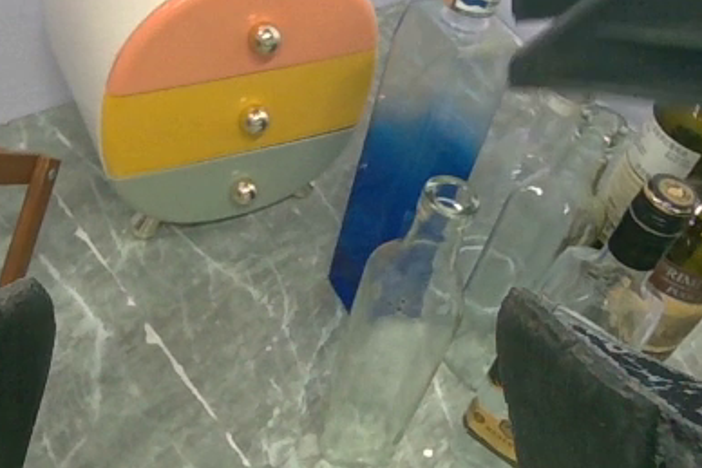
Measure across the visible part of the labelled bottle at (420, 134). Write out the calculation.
Real size ≈ 7.4 cm
Edge pixels: (370, 120), (476, 150)
Apparent size = √((476 − 370)² + (150 − 120)²) = 110 px
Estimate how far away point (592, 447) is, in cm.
10.2
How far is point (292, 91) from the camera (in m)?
0.605
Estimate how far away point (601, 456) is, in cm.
9.9
